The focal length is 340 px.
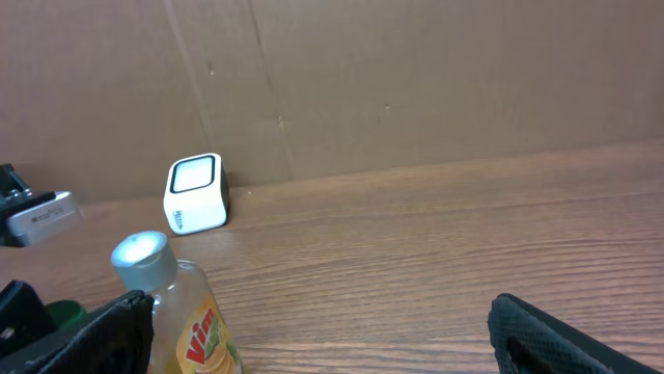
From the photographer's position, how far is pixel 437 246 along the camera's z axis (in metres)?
0.40

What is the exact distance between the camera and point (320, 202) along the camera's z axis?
556mm

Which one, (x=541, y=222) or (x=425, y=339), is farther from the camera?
(x=541, y=222)

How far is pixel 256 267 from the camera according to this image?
16.80 inches

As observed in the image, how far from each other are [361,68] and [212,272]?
1.265ft

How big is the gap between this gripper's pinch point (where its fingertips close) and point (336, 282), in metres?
0.29

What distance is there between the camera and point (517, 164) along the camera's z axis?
551mm

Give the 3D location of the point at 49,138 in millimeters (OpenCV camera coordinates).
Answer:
(-585, -98, 697)

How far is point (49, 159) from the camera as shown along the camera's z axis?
28.41 inches

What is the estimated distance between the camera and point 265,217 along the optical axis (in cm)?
54.0

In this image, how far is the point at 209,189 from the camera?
524mm

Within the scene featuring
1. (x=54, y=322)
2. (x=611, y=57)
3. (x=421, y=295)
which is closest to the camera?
(x=54, y=322)

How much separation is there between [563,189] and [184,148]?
64.5 centimetres

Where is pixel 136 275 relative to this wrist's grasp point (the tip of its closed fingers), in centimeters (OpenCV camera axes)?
(-10.9, 1.6, 9.5)

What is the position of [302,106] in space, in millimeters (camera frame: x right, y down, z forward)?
(-47, -139, 593)

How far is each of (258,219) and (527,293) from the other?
37.5cm

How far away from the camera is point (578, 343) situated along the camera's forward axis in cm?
6.5

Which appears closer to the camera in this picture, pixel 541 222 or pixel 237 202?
pixel 541 222

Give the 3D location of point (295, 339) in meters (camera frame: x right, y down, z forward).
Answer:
(-0.032, 0.144, 0.316)

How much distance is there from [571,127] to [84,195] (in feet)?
3.20

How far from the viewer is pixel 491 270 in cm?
35.0

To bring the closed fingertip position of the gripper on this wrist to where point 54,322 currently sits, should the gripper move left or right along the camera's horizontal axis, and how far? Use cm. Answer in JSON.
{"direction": "left", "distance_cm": 19.3}

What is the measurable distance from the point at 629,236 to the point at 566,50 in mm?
298

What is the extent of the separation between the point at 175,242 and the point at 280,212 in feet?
0.55

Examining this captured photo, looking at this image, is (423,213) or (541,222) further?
(423,213)

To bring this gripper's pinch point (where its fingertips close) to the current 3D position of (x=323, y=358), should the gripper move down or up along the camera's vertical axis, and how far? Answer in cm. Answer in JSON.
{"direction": "down", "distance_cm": 11.5}

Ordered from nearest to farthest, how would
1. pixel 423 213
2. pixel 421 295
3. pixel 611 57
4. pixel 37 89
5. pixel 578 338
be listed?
pixel 578 338
pixel 421 295
pixel 423 213
pixel 611 57
pixel 37 89
